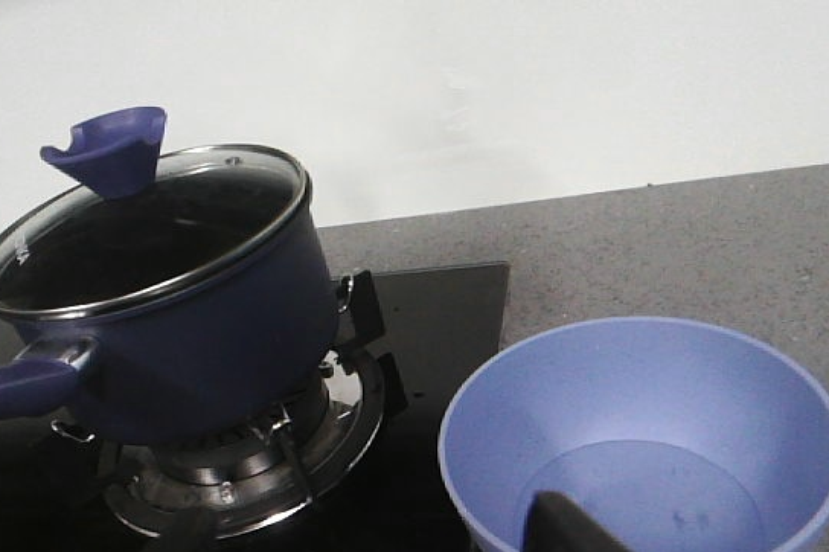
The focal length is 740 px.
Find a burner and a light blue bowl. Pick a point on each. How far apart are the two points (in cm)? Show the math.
Burner: pixel (256, 471), depth ~ 40.8 cm
Light blue bowl: pixel (700, 446), depth ~ 34.2 cm
Difference across the image ~ 21.4 cm
Depth difference = 40.8 - 34.2 = 6.6 cm
Total distance = sqrt(difference across the image**2 + depth difference**2) = sqrt(21.4**2 + 6.6**2) = 22.4 cm
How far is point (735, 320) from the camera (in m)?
0.439
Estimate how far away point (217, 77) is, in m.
0.600
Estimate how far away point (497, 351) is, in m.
0.469
